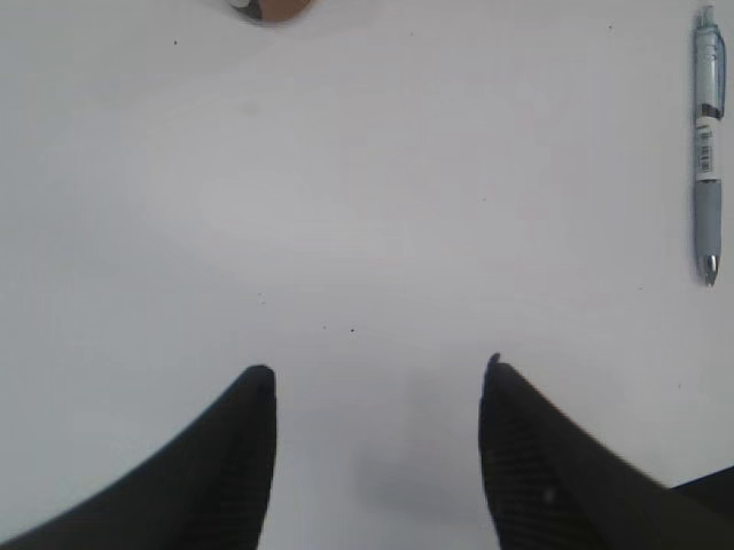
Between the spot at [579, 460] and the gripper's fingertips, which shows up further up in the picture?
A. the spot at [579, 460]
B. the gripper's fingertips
B.

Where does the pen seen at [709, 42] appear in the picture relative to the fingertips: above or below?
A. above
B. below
A.

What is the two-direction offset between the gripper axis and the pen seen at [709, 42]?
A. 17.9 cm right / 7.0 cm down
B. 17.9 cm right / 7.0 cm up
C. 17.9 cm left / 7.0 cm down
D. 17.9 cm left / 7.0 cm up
B.

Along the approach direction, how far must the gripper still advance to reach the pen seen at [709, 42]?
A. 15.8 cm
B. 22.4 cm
B.

